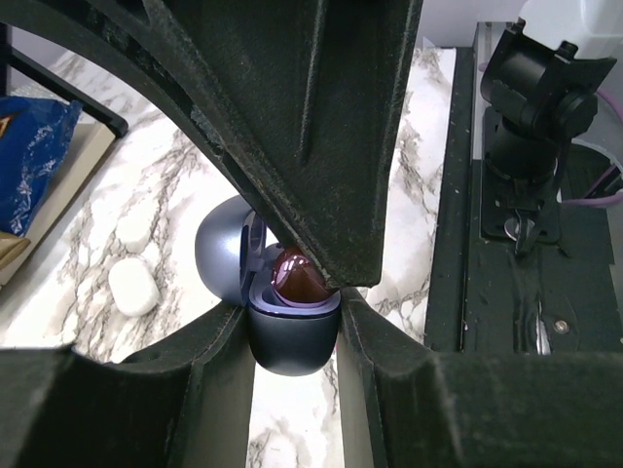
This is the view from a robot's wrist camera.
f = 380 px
The depth of the point at (332, 32) is 9 centimetres.
Out of the point at (123, 225) and the point at (347, 216), the one further from the camera is the point at (123, 225).
When the point at (300, 181) and the point at (445, 180) are compared by distance to the camera, the closer is the point at (300, 181).
The estimated depth of the point at (571, 88) from the camera is 29 centimetres.
